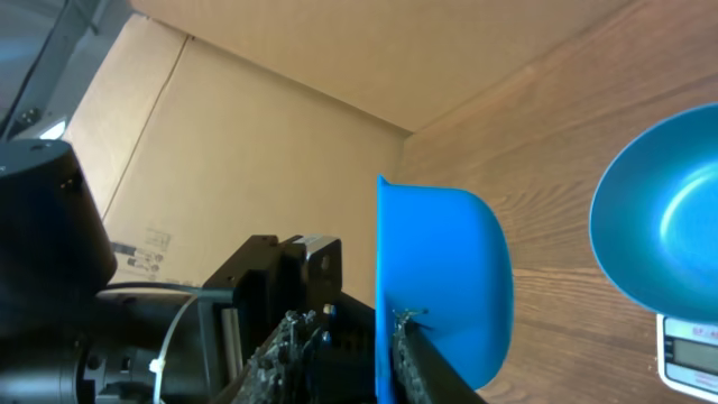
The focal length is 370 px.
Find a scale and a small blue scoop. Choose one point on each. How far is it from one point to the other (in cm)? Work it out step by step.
Scale: pixel (687, 338), depth ≈ 31.8 cm
Small blue scoop: pixel (442, 251), depth ≈ 11.9 cm
Gap in the image plane ≈ 28.3 cm
Depth gap = 31.8 - 11.9 = 19.9 cm
Total distance = √(gap in the image plane² + depth gap²) = √(28.3² + 19.9²) = 34.6 cm
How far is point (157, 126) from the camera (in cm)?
84.8
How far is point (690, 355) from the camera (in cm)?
31.4
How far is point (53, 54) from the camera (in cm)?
179.8
